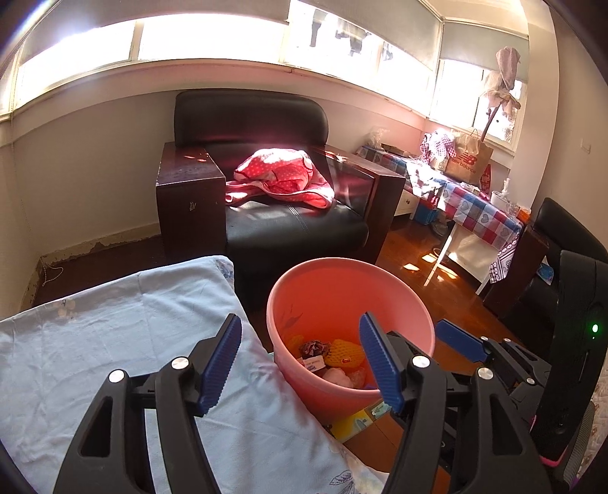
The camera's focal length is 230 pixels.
camera-to-point at (201,220) distance = 0.562 metres
further back: the point at (343,368) or the point at (256,280) = The point at (256,280)
the point at (364,327) vs the point at (312,141) closest = The point at (364,327)
closest between the point at (316,199) and the point at (195,263) = The point at (195,263)
Distance (the point at (195,263), the point at (201,220)) = 0.258 metres
